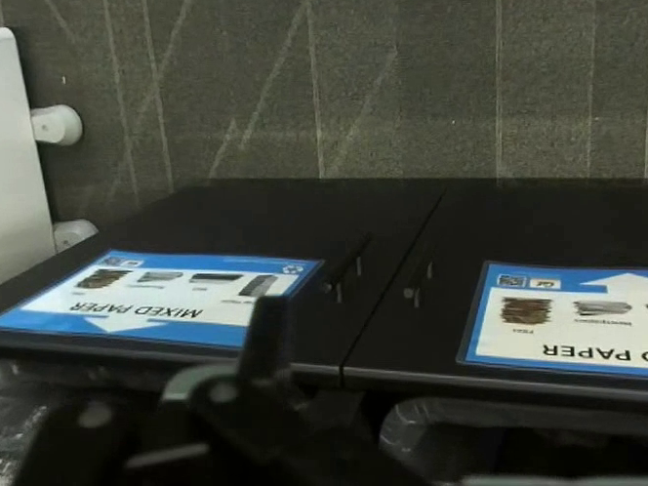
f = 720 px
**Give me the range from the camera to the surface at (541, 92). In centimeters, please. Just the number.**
112.7

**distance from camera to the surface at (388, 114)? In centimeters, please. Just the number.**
121.7

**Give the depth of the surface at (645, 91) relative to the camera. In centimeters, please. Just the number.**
107.9

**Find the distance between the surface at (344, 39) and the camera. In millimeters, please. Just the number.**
1203

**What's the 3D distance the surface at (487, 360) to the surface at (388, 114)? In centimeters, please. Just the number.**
71.5

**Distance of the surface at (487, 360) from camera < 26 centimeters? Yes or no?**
no

